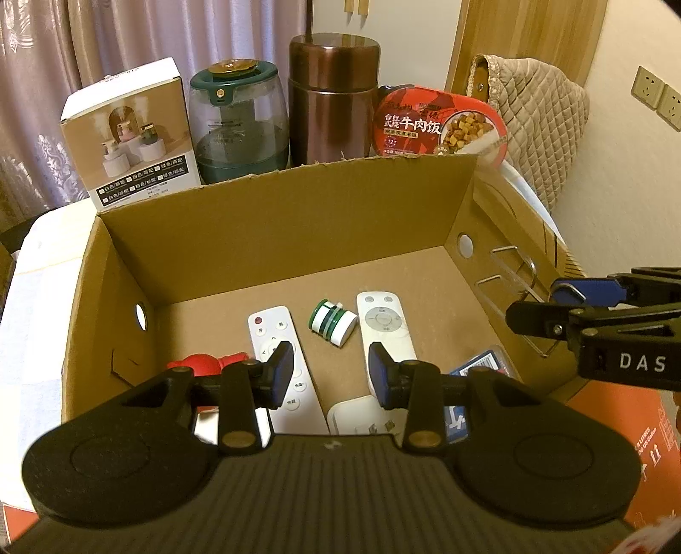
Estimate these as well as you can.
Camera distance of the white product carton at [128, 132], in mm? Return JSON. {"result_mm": 244}
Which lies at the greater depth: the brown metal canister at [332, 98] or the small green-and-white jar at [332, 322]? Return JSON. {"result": "brown metal canister"}
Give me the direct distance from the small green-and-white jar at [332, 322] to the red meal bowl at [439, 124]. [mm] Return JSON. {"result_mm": 319}
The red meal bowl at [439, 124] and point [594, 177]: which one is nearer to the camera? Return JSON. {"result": "red meal bowl at [439, 124]"}
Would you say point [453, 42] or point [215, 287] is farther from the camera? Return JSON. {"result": "point [453, 42]"}
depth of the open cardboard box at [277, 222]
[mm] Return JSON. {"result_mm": 253}
